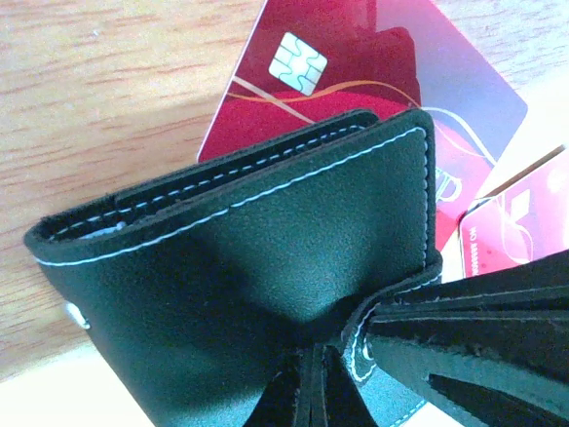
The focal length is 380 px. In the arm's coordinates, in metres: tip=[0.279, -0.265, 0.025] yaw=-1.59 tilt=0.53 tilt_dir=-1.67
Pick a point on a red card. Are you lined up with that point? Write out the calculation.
Red card: at (322, 58)
Spot straight below the gripper: (284, 329)
Gap right in the image ≈ 0.009 m
Gap up in the image ≈ 0.069 m
Image right, in the arm's axes = (cos(yaw), sin(yaw)) = (cos(-1.59), sin(-1.59)) = (-0.019, -1.000)
Image up, in the arm's axes = (-sin(yaw), cos(yaw)) = (1.000, -0.019)
Move = gap right × image right + gap up × image up = 0.009 × (-0.019, -1.000) + 0.069 × (1.000, -0.019) = (0.069, -0.010) m
Target = tip + move = (0.279, -0.265) + (0.069, -0.010) = (0.348, -0.275) m
Length of the move = √(0.069² + (-0.010)²) = 0.070 m
Lined up (within 0.02 m)? 0.070 ≥ 0.02, so no
